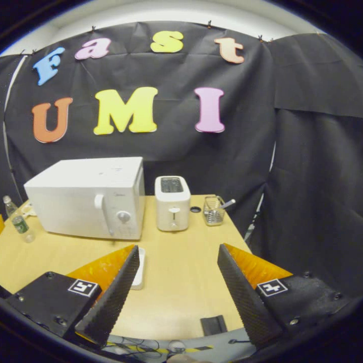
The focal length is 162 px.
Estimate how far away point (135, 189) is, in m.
0.46
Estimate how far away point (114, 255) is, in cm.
11.5
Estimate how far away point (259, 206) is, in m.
1.12
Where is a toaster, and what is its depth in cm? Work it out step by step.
Position in the image: (172, 202)
Endpoints: (156, 204), (189, 204)
Size in the image = 189 − 156 = 33 px
True size ≈ 11.3 cm
Distance from the camera = focal length × true size ÷ size in the image = 162 × 11.3 ÷ 33 = 55.5 cm
